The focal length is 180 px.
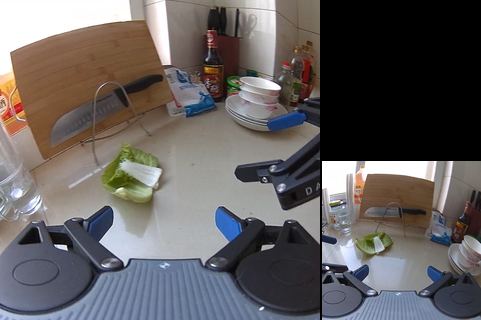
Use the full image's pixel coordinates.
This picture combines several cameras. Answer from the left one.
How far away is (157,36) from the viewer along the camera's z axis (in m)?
0.51

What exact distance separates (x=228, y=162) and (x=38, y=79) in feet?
1.38

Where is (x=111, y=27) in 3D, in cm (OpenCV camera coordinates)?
(-12.0, -32.6, 35.2)

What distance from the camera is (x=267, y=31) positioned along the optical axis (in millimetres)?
424

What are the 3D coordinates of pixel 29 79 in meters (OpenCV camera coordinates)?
(-0.263, -0.163, 0.275)

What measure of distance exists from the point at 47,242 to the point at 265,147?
430 millimetres

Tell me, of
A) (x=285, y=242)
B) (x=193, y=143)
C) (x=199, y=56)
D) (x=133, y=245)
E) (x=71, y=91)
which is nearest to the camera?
(x=285, y=242)

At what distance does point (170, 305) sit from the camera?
4.0cm

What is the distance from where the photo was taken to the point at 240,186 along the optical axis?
0.30m

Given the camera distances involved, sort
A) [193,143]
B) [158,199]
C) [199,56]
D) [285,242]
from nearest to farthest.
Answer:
1. [285,242]
2. [158,199]
3. [193,143]
4. [199,56]

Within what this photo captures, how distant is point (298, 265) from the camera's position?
0.148 feet

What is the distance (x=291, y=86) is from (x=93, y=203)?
641mm

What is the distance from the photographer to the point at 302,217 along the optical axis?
22.5 cm

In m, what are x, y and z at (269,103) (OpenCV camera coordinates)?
(0.268, -0.141, 0.379)

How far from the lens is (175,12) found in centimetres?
44.3

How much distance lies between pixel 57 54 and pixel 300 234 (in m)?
0.45

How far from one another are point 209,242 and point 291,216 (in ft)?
0.48

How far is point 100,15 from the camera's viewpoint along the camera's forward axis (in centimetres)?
45.0

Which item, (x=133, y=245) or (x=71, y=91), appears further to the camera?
(x=71, y=91)

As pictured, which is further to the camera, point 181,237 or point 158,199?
point 158,199

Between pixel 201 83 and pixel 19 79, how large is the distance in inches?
19.59

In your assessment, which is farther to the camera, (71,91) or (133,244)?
(71,91)

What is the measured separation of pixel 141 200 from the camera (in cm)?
27.1
